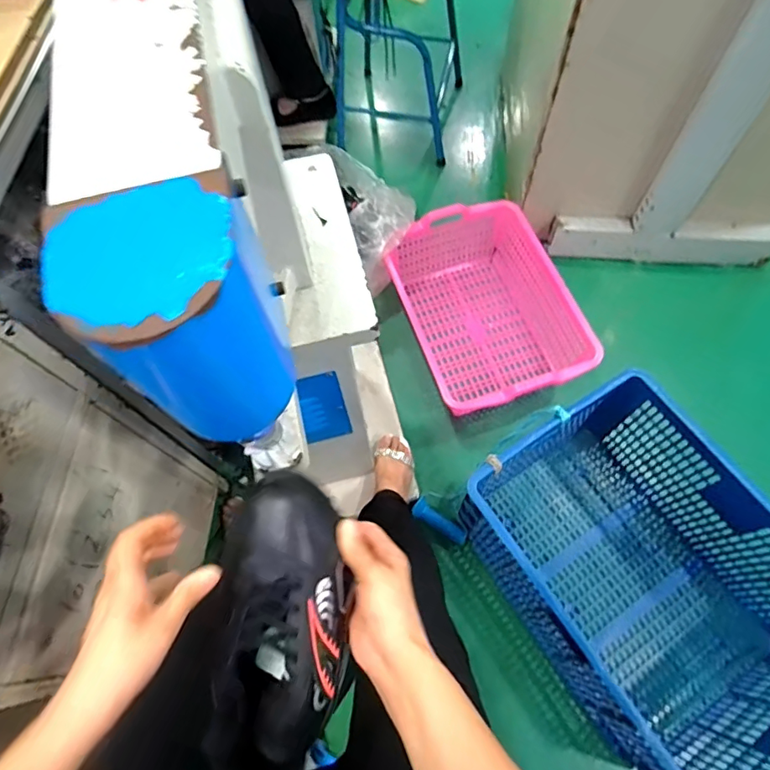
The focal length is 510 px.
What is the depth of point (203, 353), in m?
0.254
